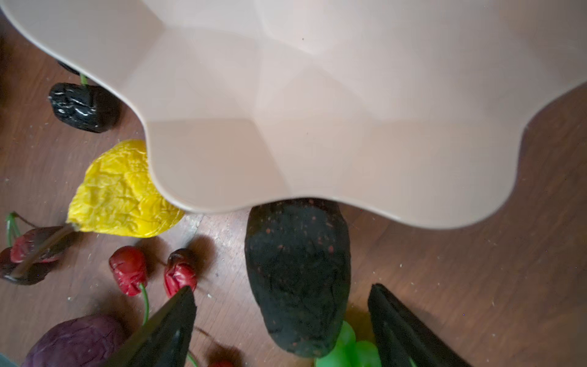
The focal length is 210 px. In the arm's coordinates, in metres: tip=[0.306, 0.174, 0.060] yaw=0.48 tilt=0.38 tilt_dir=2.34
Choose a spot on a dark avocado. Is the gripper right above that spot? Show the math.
Dark avocado: pixel (298, 272)
Where the gripper would land: (280, 296)
Gap right in the picture ≈ 0.009 m
Gap up in the picture ≈ 0.017 m
Picture right, in the arm's axes = (cos(yaw), sin(yaw)) = (cos(0.48), sin(0.48)) = (0.887, 0.462)
Picture up, in the arm's axes = (-sin(yaw), cos(yaw)) = (-0.462, 0.887)
Move = gap right * picture right + gap up * picture up = 0.009 * (0.887, 0.462) + 0.017 * (-0.462, 0.887) = (0.000, 0.019) m
Goal = tip + move = (0.306, 0.174) + (0.000, 0.019) = (0.306, 0.193) m
Length of the move = sqrt(0.000^2 + 0.019^2) = 0.019 m
Lined up (within 0.02 m)? 0.019 < 0.02, so yes
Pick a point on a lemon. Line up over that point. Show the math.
Lemon: pixel (121, 196)
Where the gripper would land: (280, 296)
Gap right in the picture ≈ -0.079 m
Gap up in the picture ≈ 0.041 m
Picture right, in the arm's axes = (cos(yaw), sin(yaw)) = (cos(0.48), sin(0.48)) = (0.887, 0.462)
Picture up, in the arm's axes = (-sin(yaw), cos(yaw)) = (-0.462, 0.887)
Move = gap right * picture right + gap up * picture up = -0.079 * (0.887, 0.462) + 0.041 * (-0.462, 0.887) = (-0.089, 0.000) m
Goal = tip + move = (0.306, 0.174) + (-0.089, 0.000) = (0.217, 0.174) m
Length of the move = sqrt((-0.089)^2 + 0.000^2) = 0.089 m
Lined up to begin with (within 0.02 m)? 0.089 >= 0.02, so no
